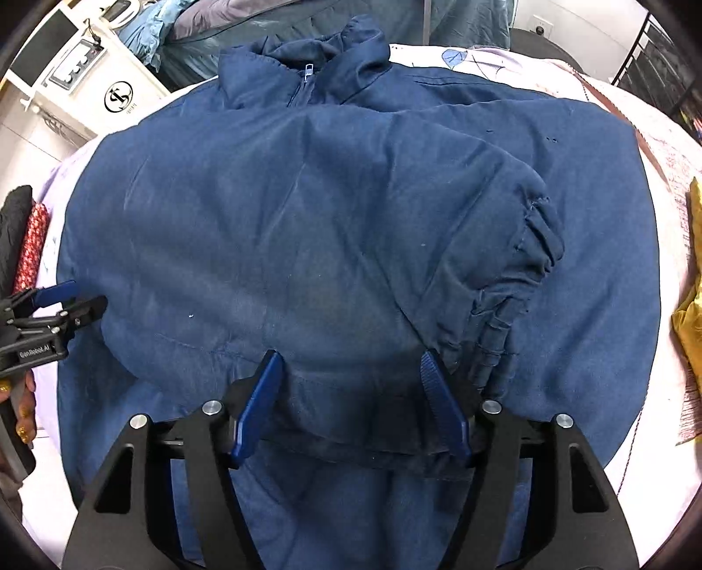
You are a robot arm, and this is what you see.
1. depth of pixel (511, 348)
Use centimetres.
9.4 cm
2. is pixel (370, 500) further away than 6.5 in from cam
Nope
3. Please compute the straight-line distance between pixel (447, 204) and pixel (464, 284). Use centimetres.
3.1 cm
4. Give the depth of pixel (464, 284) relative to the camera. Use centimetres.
9.6 cm
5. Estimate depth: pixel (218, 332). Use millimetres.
125 mm
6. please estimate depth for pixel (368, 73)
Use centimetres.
14.2 cm
